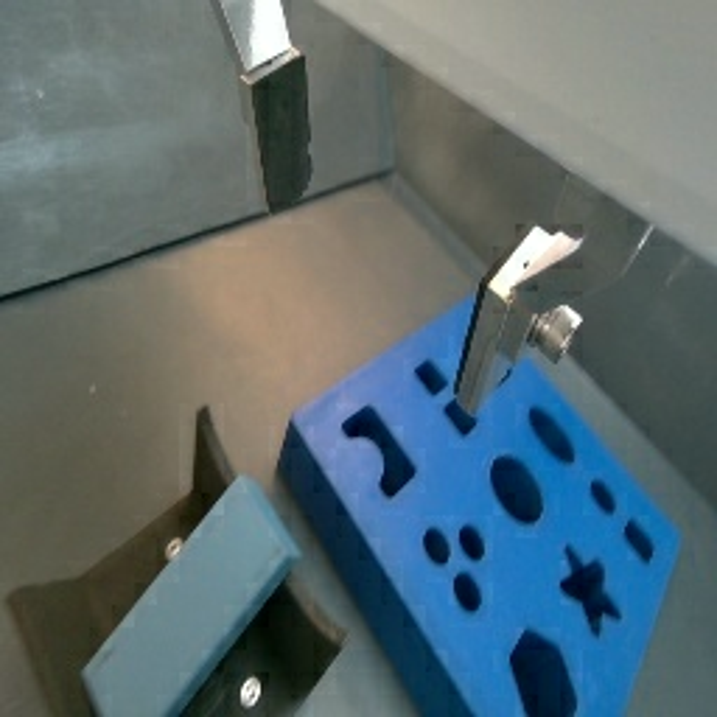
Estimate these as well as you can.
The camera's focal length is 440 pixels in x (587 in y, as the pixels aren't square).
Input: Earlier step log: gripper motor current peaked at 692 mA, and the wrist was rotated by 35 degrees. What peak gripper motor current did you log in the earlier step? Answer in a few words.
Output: 692 mA
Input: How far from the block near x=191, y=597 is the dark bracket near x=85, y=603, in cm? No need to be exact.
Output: 8cm
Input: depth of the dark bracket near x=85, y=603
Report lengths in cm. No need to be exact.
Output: 23cm
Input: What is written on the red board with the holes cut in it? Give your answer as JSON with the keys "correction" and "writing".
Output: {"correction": "the board with the holes is blue, not red", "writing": null}
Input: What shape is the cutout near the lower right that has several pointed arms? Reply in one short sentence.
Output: It is shaped like a star.
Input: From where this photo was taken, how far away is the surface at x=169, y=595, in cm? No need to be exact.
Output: 21cm
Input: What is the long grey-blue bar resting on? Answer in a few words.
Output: a dark, curved-ended holder
